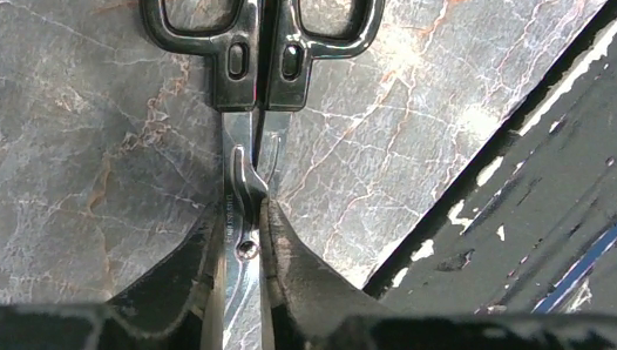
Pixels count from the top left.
Okay, how far behind the spot at (x=319, y=183) does the spot at (x=483, y=304) sit in m? Roughly is fine. Leave out the unit.
0.04
Estimate how far from the lens the spot at (x=445, y=153) is. (Unit: m) Roughly is fine. Leave out the unit.
0.17
Which is closer to where the photo was taken from, the spot at (x=488, y=132) or the spot at (x=192, y=89)?
spot at (x=192, y=89)
Where along the depth axis is the spot at (x=412, y=25), counting from the camera in m? Roughly is fine. Leave out the unit.
0.15
depth from camera for the spot at (x=180, y=250)
(Unit: m) Roughly is fine. Leave out the unit.
0.10
